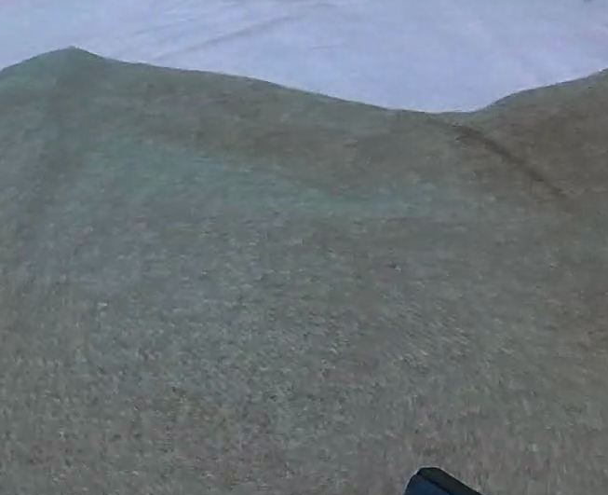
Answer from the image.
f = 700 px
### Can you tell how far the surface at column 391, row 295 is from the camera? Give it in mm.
184

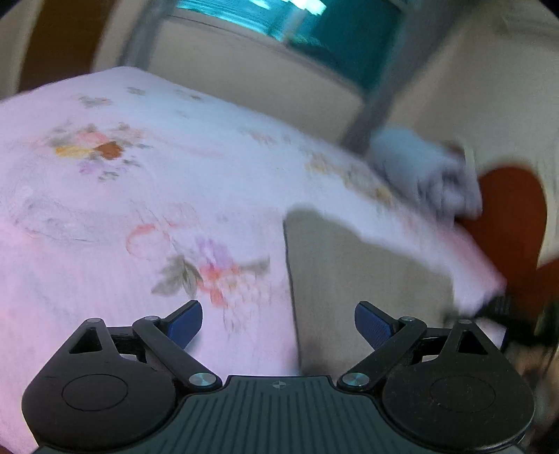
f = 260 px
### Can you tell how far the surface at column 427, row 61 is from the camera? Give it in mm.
1359

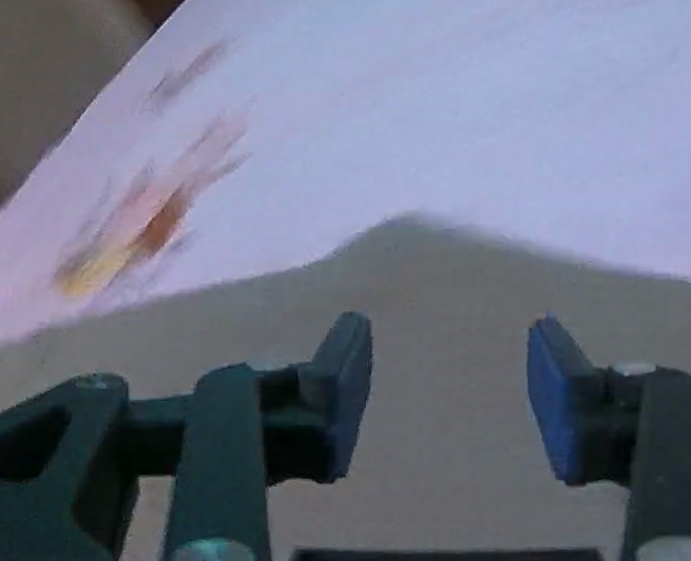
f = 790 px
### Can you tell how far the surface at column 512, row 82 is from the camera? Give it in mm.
373

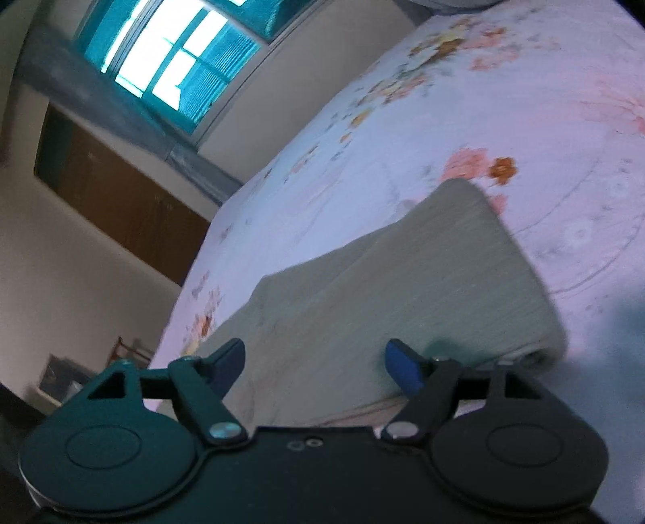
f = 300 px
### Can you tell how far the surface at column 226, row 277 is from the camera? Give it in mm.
723

